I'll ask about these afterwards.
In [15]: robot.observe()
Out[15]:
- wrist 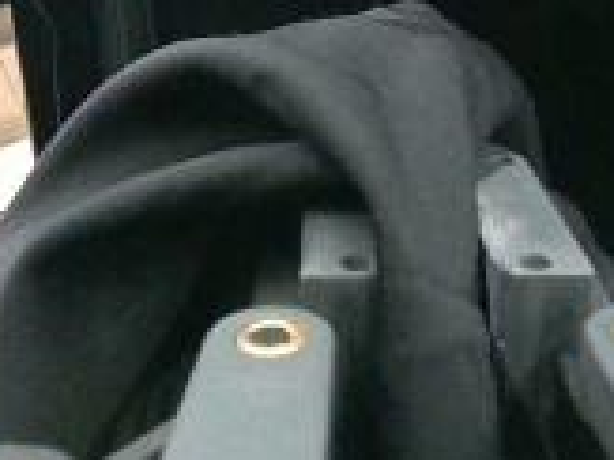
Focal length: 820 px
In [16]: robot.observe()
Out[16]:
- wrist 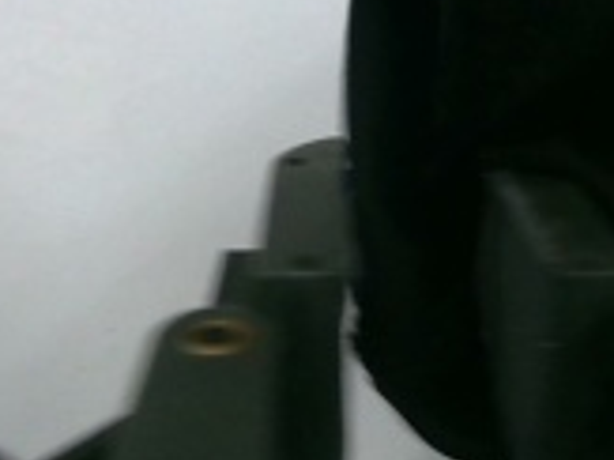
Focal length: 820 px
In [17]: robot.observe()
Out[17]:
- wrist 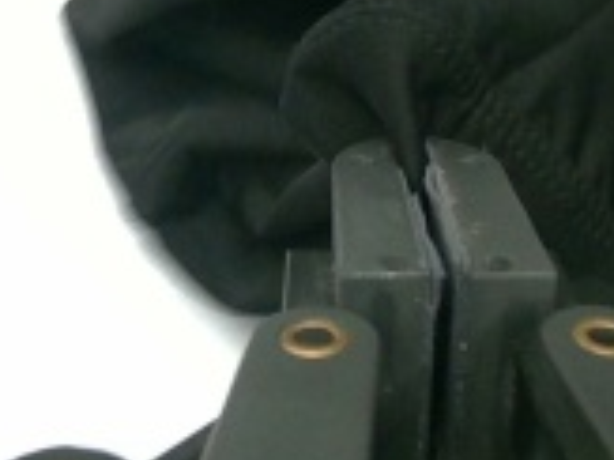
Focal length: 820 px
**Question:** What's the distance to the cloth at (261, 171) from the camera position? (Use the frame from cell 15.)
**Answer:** ~10.1 cm

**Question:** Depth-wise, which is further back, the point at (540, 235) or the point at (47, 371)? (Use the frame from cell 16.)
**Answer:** the point at (47, 371)

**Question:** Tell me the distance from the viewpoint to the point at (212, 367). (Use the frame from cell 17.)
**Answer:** ~17.6 cm

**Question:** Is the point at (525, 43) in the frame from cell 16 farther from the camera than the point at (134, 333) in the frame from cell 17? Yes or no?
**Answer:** no

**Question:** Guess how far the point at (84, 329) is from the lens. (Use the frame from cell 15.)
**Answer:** ~11.3 cm

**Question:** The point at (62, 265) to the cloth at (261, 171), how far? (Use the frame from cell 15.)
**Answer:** ~2.9 cm

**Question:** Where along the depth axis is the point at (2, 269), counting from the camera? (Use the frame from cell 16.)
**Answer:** ~21.2 cm

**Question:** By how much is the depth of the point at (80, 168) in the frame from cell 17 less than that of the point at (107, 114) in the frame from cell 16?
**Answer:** 3.3 cm

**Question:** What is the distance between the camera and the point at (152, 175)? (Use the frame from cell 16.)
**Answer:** ~21.6 cm

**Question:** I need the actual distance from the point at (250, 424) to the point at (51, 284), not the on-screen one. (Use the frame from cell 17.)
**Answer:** ~13.2 cm

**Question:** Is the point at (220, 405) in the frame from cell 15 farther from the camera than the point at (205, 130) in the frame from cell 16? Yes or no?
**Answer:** no

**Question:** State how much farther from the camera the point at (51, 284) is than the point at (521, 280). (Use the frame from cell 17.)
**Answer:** ~10.4 cm

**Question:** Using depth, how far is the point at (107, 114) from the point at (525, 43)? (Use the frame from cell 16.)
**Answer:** ~15.3 cm

